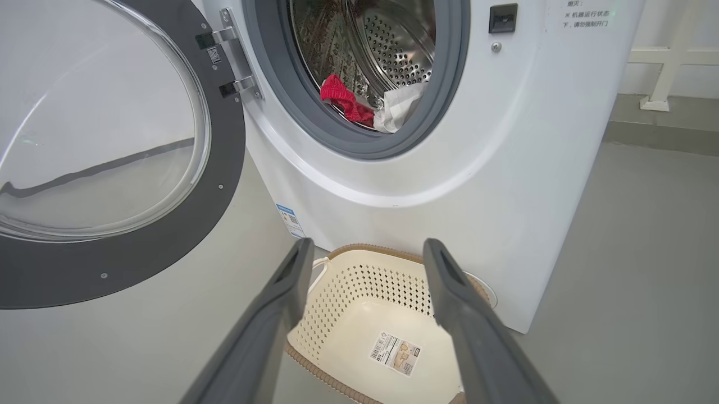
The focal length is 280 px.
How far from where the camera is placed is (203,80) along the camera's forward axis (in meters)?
0.407

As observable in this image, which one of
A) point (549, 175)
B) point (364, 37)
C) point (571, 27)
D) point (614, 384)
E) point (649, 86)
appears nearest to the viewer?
point (571, 27)

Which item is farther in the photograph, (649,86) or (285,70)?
(649,86)

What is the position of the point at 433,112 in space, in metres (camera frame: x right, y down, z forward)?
(0.086, -0.101, 0.311)

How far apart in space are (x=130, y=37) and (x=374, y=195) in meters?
0.404

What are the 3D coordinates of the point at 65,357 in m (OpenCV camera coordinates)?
(-0.652, 0.351, 0.584)

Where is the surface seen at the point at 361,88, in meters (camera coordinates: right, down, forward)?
(0.010, -0.245, 0.597)

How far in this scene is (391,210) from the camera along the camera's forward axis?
436 millimetres

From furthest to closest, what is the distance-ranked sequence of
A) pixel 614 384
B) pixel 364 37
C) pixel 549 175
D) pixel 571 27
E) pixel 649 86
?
pixel 649 86, pixel 364 37, pixel 614 384, pixel 549 175, pixel 571 27

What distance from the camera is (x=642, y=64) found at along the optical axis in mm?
735

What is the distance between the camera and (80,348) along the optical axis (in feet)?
1.966

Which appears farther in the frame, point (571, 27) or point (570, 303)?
point (570, 303)

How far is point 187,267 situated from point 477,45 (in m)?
0.829

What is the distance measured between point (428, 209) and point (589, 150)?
0.195m

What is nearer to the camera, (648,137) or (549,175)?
(549,175)

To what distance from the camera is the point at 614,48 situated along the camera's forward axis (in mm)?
184

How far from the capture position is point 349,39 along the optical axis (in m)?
0.578

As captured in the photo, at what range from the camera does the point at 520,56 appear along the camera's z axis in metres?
0.232

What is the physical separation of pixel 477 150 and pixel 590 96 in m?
0.111

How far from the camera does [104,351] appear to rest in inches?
22.96

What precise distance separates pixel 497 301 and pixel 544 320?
0.395ft

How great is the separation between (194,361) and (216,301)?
13.7 cm

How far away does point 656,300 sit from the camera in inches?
17.49
